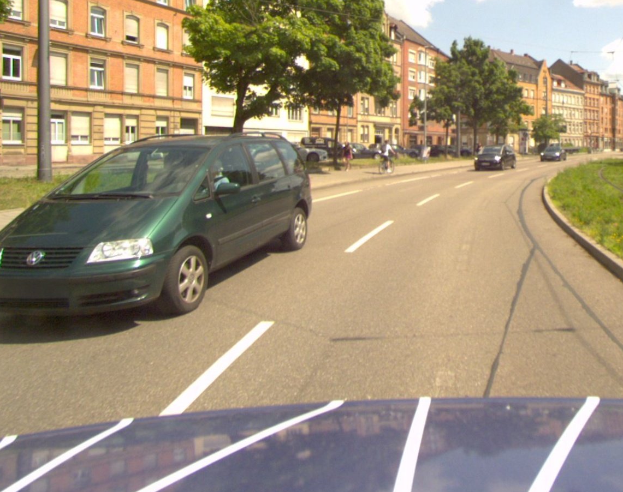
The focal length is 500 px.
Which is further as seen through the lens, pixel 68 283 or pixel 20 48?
pixel 20 48

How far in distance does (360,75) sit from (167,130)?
2127cm

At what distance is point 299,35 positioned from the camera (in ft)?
62.8

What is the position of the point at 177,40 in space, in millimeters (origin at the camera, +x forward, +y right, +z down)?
(38210, -9786, -15415)

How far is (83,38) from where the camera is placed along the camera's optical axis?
33171 millimetres

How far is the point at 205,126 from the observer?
41489 mm

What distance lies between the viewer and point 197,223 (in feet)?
17.5

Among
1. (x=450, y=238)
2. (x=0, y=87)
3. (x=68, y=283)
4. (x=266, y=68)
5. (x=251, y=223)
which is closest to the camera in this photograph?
(x=68, y=283)

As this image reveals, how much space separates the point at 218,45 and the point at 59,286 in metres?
16.8

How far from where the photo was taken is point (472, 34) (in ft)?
137

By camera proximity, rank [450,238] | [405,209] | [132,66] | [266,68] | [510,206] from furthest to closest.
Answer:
[132,66] → [266,68] → [405,209] → [510,206] → [450,238]

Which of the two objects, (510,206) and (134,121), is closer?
(510,206)

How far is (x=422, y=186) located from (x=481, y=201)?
21.4 feet

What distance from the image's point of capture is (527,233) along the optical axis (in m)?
8.58

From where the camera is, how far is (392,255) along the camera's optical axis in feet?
25.4

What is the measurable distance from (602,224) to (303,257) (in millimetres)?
5389

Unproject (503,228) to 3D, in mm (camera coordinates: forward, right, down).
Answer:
(9208, 3717, -281)

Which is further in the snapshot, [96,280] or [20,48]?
[20,48]

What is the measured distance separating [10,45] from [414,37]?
173 ft

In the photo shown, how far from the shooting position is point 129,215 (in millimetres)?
5237

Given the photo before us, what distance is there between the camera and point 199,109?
40.6m

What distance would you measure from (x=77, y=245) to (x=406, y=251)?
4.61 meters

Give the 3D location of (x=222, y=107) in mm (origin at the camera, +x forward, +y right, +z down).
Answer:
(42504, -7062, -11499)
